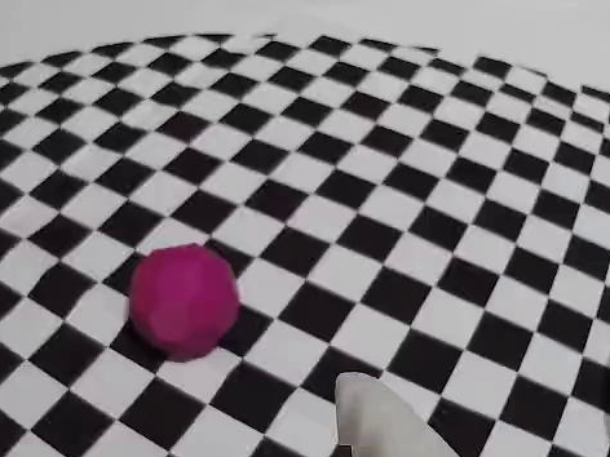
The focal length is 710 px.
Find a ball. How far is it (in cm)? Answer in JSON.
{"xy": [184, 300], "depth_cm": 20.3}
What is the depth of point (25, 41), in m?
0.371
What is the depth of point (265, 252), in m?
0.257
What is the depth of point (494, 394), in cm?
21.5
